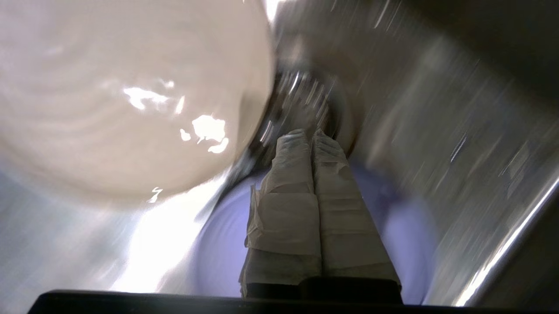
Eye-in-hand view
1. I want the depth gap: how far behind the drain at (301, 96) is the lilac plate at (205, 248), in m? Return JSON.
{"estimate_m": 0.029}
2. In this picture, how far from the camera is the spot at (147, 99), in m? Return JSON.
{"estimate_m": 0.175}
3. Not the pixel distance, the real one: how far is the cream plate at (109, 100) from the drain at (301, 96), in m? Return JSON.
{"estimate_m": 0.121}
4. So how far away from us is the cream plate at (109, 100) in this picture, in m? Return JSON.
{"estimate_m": 0.173}
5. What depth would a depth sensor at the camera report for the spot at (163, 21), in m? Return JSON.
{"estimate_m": 0.156}
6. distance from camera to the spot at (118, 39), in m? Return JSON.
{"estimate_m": 0.158}
